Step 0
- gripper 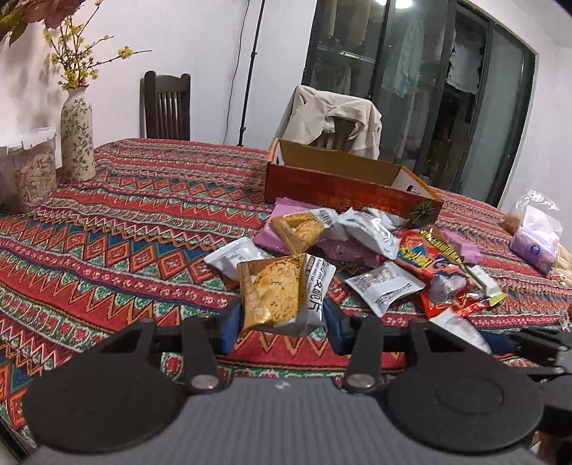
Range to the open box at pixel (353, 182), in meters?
About 0.40 metres.
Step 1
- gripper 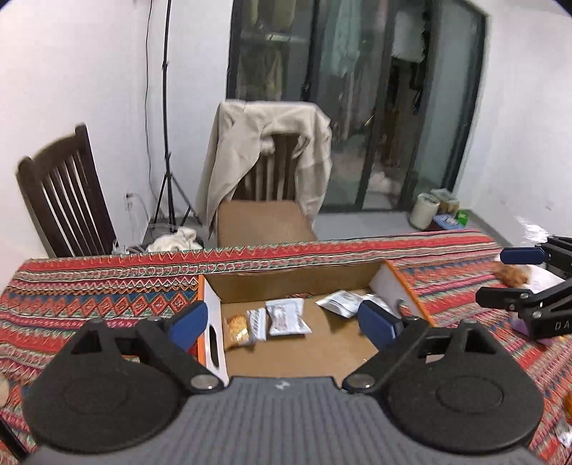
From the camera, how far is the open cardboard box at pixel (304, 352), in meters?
Close to 0.36 metres.
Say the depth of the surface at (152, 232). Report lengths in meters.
It's 1.61 metres away.
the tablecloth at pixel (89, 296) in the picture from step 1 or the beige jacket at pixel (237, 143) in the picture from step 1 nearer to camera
It's the tablecloth.
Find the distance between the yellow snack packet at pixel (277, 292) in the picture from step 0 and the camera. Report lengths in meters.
I'd say 0.14 metres.
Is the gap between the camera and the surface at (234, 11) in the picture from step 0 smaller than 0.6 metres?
Nope
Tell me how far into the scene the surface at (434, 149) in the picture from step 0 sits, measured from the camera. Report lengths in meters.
Its depth is about 3.28 metres.
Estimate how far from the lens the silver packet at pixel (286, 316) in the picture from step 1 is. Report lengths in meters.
Somewhere near 0.40 metres.
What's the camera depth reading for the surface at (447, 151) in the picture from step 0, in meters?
3.17 metres.
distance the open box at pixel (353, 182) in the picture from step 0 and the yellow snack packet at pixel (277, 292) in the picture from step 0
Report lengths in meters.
About 0.31 metres.
